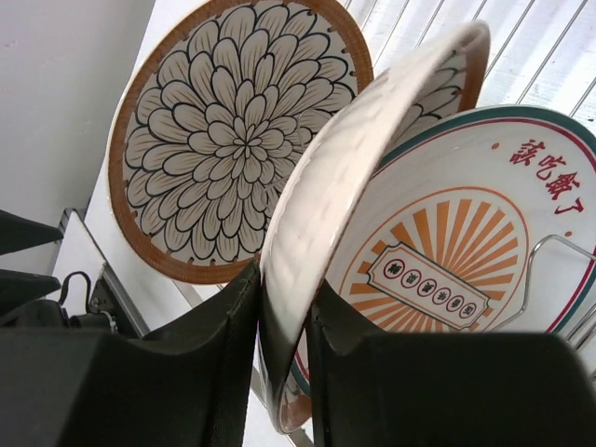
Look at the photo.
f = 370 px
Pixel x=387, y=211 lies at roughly 6.1 in from the camera.
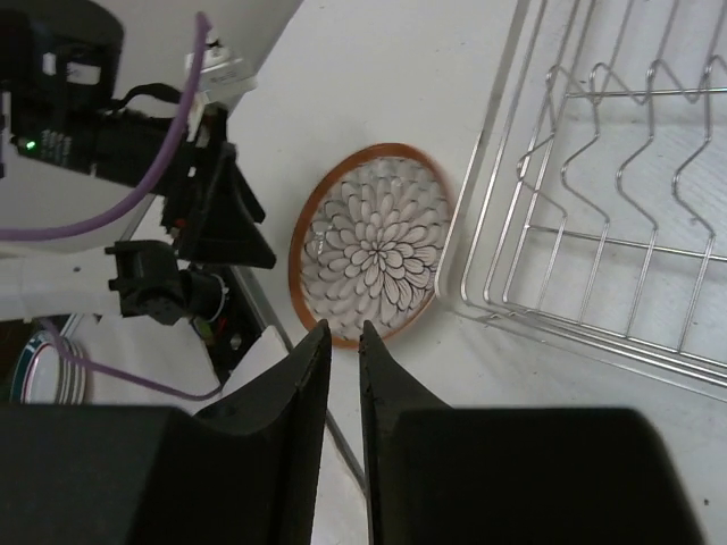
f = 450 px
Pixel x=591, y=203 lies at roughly 13.5 in from the camera.
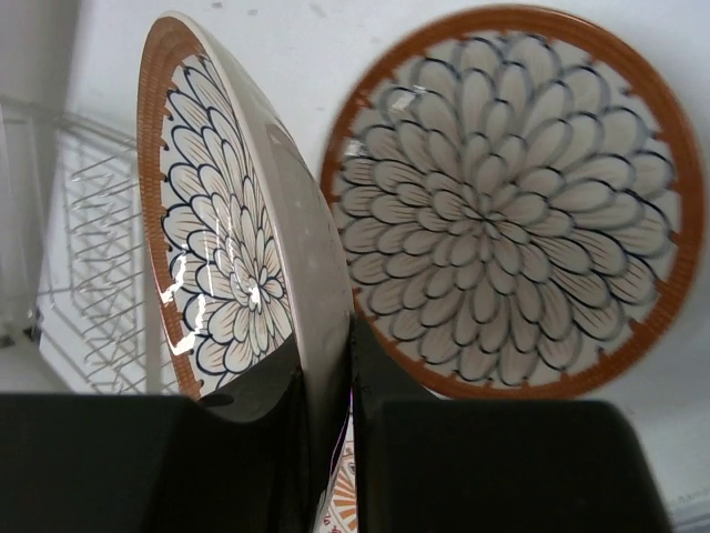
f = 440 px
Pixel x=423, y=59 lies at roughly 9.2 in from the camera.
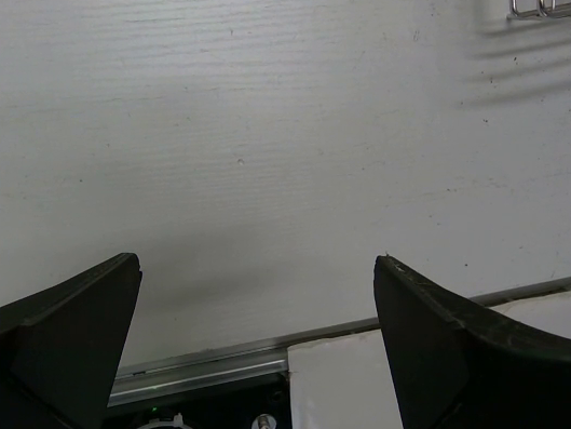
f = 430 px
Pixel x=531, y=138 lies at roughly 12.8 in from the camera.
